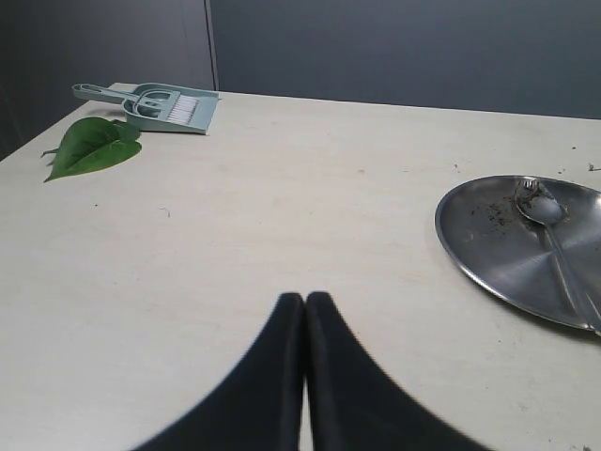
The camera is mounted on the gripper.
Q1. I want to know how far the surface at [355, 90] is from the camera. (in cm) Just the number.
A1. 99.8

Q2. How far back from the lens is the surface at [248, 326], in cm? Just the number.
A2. 33.2

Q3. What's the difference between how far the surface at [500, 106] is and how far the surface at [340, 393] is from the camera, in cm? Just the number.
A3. 87.2

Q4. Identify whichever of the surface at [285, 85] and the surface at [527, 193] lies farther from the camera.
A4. surface at [285, 85]

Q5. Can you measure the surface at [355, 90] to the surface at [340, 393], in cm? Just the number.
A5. 97.2

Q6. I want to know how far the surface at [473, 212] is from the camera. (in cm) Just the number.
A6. 44.4

